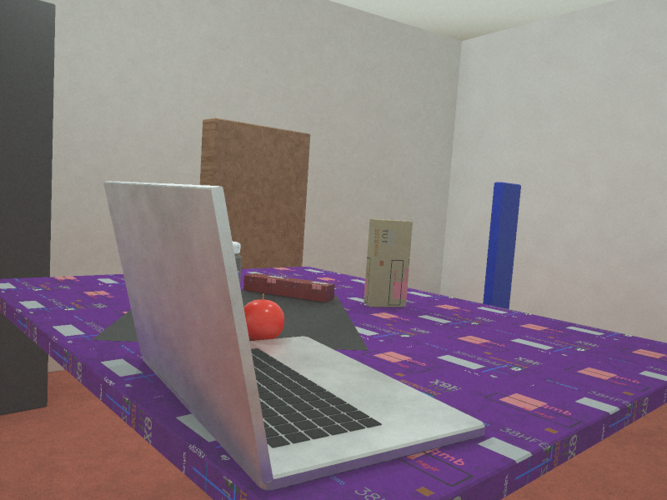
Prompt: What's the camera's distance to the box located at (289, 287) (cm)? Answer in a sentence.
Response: The box located at (289, 287) has a depth from the camera of 117.0 cm.

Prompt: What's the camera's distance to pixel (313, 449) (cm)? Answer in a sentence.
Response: Pixel (313, 449) has a depth from the camera of 44.4 cm.

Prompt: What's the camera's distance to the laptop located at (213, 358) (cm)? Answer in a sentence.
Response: The laptop located at (213, 358) has a depth from the camera of 42.5 cm.

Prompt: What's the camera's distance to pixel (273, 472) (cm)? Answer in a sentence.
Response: Pixel (273, 472) has a depth from the camera of 40.2 cm.

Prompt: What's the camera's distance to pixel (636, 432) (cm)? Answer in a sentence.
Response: Pixel (636, 432) has a depth from the camera of 236.0 cm.

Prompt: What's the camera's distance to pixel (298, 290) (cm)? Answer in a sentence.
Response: Pixel (298, 290) has a depth from the camera of 116.2 cm.

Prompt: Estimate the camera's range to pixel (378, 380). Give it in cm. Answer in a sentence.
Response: Pixel (378, 380) is at a depth of 62.7 cm.

